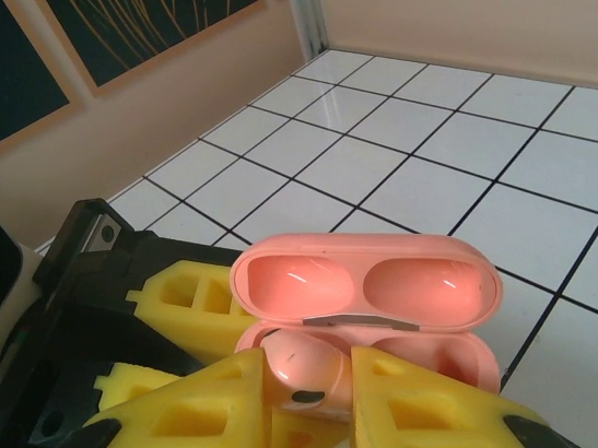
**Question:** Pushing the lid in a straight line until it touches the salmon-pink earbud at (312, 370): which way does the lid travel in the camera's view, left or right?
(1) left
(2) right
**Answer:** 1

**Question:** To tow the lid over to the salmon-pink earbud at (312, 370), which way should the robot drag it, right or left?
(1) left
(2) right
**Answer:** 1

